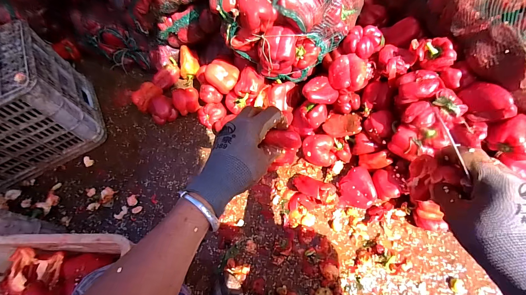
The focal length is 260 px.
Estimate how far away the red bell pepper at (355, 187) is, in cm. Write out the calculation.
Edges: (358, 166), (359, 208)
Actual span ≈ 11.4 cm
Span in the image = √((359 - 358)² + (208 - 166)²) = 42 px
Distance = focal length × actual span / span in the image = 260 × 11.4 / 42 = 70.6 cm
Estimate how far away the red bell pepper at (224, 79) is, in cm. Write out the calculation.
Edges: (208, 64), (234, 85)
Actual span ≈ 10.9 cm
Span in the image = √((234 - 208)² + (85 - 64)²) = 33 px
Distance = focal length × actual span / span in the image = 260 × 10.9 / 33 = 85.9 cm
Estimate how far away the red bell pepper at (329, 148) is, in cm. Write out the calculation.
Edges: (301, 150), (351, 153)
Actual span ≈ 14.3 cm
Span in the image = √((351 - 301)² + (153 - 150)²) = 50 px
Distance = focal length × actual span / span in the image = 260 × 14.3 / 50 = 74.4 cm
